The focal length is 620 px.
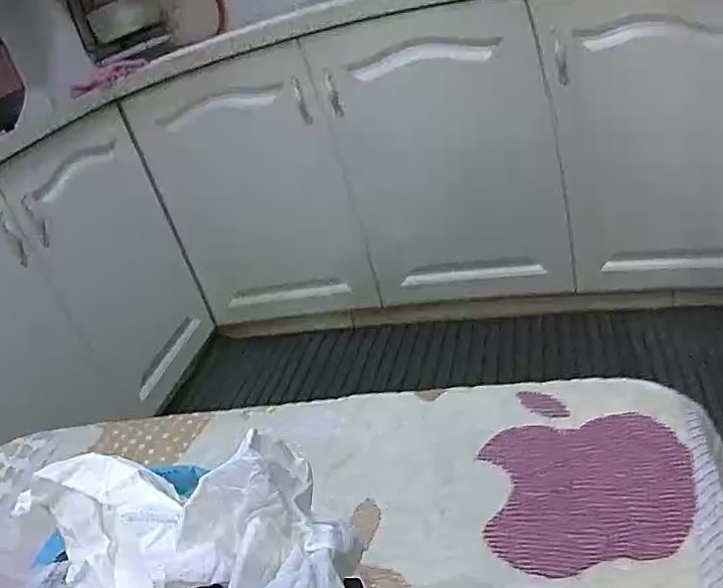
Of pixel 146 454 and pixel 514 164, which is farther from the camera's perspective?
pixel 514 164

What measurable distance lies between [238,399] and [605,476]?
1.146 metres

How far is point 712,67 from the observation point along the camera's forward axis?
1.028 meters

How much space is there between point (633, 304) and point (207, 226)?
99.1 centimetres

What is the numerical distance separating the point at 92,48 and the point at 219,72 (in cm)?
65.2

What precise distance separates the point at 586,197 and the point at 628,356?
0.331 m

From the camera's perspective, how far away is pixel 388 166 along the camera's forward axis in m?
1.293

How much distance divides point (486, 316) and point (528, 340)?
136 mm

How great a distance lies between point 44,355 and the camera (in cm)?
101.3

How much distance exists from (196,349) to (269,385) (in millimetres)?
245

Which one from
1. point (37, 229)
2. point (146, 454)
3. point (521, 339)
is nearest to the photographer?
point (146, 454)

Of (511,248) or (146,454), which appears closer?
(146,454)

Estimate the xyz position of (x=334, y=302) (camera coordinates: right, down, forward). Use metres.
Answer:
(-0.065, 0.020, 1.494)

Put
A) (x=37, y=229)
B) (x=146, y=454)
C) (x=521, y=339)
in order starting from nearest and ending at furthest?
1. (x=146, y=454)
2. (x=37, y=229)
3. (x=521, y=339)

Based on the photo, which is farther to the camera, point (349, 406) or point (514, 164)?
point (514, 164)

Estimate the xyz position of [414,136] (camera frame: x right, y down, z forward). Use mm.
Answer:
(115, -326, 1246)

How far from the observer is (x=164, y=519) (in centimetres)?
12.4

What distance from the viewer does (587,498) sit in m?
0.295

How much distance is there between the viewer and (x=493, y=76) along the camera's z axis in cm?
114.8

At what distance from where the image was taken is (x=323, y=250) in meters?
1.434

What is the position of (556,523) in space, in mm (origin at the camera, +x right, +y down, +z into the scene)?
(101, 109, 287)

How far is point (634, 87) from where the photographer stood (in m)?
1.091

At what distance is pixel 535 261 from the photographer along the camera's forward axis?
133.9 centimetres
